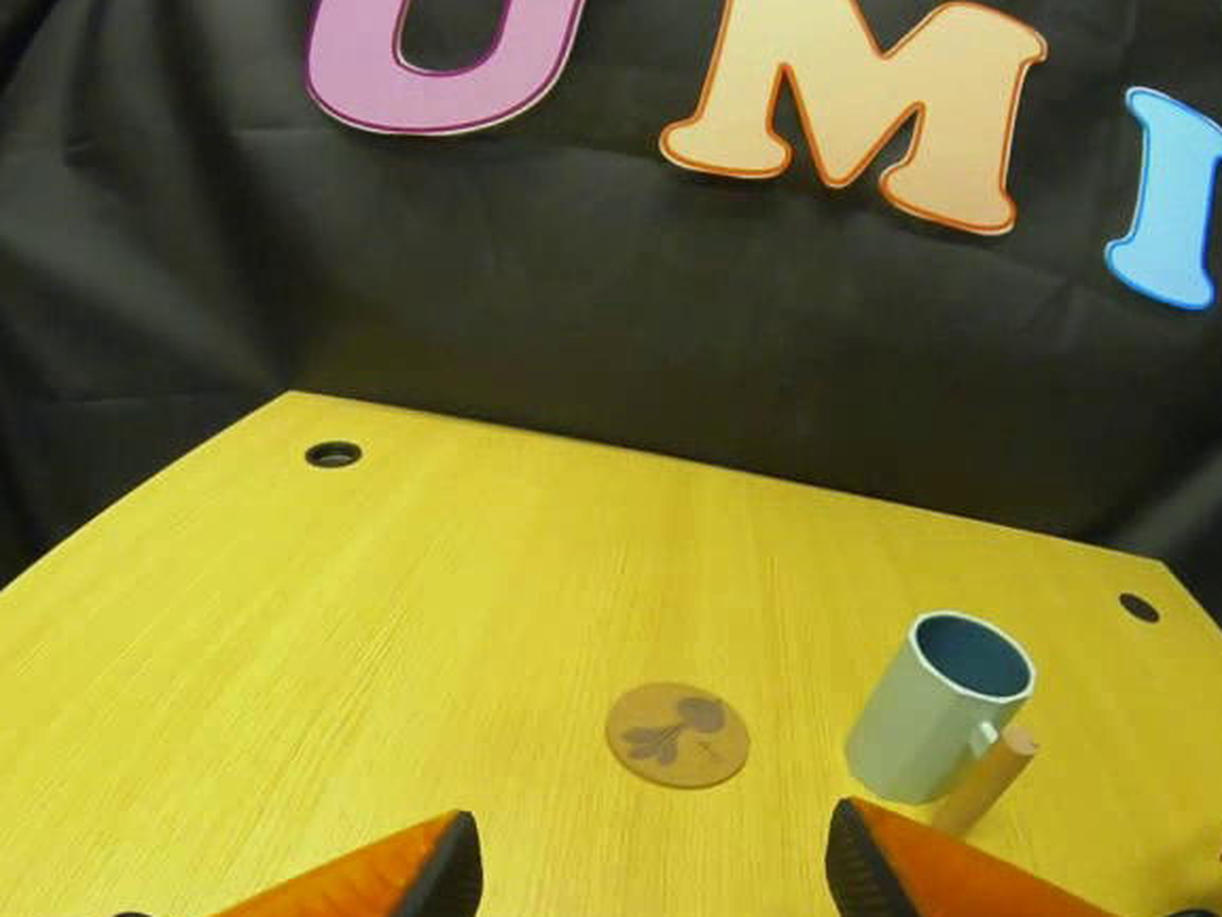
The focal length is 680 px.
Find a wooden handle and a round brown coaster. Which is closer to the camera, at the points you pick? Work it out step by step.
Wooden handle: pixel (1013, 748), depth ~ 25.5 cm
Round brown coaster: pixel (674, 731), depth ~ 35.8 cm
Comparison: 25.5 < 35.8
Closer: wooden handle
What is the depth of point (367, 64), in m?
0.409
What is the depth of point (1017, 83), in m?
0.428
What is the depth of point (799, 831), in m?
0.313
